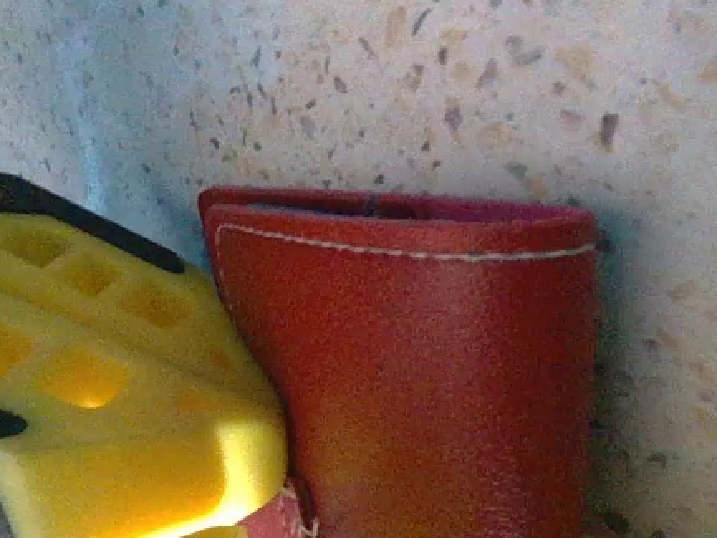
From this vantage point, how far off is the spot at (545, 439) in m? Number only.
0.068
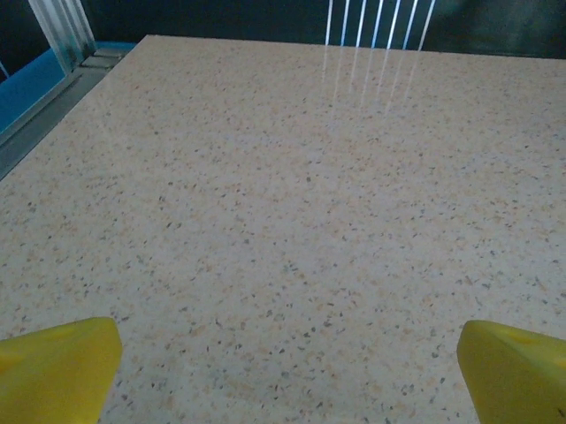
From this vantage point, how far off is the spot at (101, 308) in m? Number only.
0.183
